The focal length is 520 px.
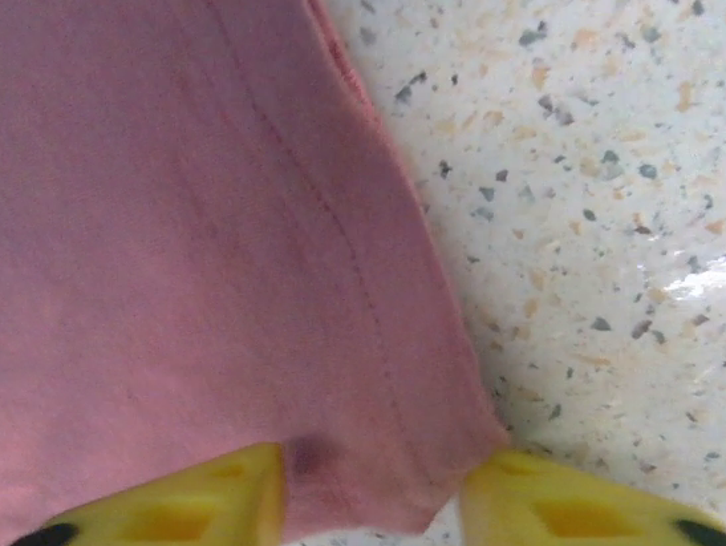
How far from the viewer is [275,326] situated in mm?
94

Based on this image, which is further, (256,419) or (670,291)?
(256,419)

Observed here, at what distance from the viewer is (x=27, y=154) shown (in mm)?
97

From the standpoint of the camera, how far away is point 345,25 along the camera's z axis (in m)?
0.075

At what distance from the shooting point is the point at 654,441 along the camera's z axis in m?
0.084

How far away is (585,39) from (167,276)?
79 mm

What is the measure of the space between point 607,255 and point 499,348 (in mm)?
22

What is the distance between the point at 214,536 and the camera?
0.061 meters

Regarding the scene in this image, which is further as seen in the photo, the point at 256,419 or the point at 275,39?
the point at 256,419

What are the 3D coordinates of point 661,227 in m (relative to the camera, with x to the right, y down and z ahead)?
(0.042, -0.006, 0.073)

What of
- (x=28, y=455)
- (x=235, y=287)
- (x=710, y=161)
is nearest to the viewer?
(x=710, y=161)

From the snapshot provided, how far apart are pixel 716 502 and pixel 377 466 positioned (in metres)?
0.057

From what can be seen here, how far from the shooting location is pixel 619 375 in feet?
0.269

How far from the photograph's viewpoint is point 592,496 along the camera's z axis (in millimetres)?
70

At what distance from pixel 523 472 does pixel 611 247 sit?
0.036m

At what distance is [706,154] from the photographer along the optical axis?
2.72 inches

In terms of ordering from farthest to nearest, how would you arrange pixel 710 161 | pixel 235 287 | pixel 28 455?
1. pixel 28 455
2. pixel 235 287
3. pixel 710 161

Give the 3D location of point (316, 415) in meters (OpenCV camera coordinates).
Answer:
(-0.009, 0.027, 0.097)

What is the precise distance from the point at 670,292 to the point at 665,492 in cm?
3.6

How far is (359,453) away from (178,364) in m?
0.041

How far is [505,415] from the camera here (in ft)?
0.295

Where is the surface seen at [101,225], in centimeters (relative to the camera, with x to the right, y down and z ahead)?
(-5.0, -0.9, 9.8)

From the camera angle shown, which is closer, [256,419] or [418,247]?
[418,247]
